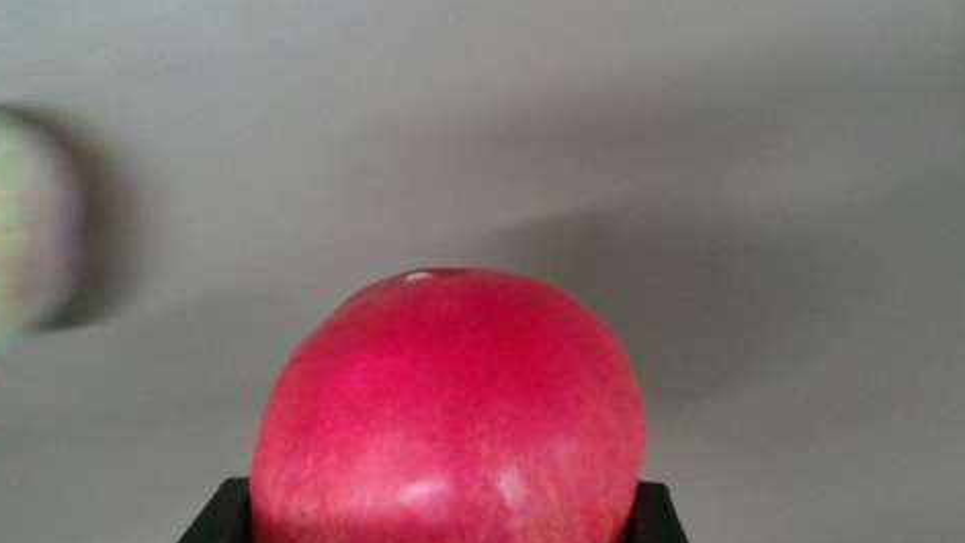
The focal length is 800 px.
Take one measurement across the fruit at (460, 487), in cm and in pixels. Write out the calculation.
True span ≈ 6.6 cm
Edge pixels: (256, 445), (623, 522)
Span in pixels = √((623 - 256)² + (522 - 445)²) = 375 px
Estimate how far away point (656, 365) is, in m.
0.293
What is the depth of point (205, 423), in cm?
29.0
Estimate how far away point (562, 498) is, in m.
0.128
